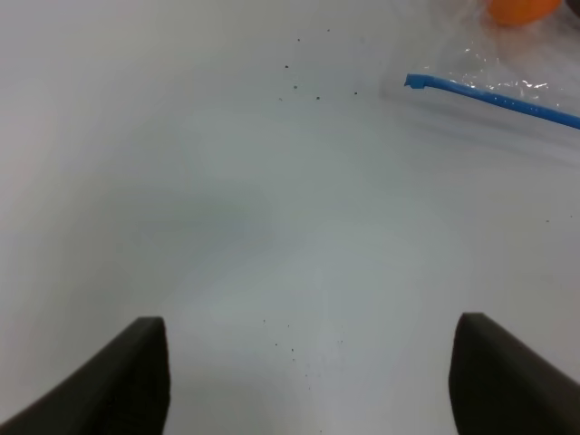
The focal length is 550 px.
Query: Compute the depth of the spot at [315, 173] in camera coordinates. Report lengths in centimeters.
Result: 43.4cm
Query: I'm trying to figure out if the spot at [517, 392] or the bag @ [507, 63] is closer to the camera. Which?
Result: the spot at [517, 392]
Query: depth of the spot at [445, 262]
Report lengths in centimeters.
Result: 40.0cm
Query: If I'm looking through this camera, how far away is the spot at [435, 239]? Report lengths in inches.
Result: 16.1in
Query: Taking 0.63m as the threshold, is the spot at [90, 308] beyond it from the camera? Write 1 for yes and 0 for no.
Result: 0
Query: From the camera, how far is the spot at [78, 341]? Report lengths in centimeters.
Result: 36.1cm
